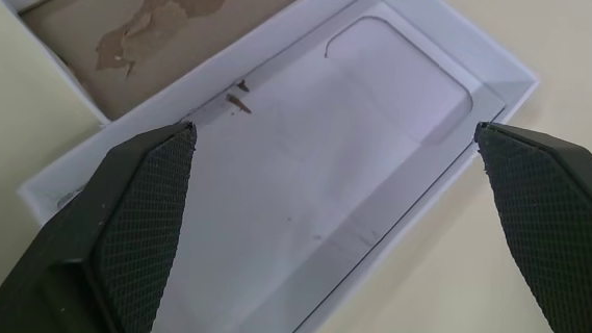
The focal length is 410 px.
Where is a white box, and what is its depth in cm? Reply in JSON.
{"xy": [374, 82], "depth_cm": 19.8}
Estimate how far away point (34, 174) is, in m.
0.16
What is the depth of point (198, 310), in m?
0.14
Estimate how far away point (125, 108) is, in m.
0.17
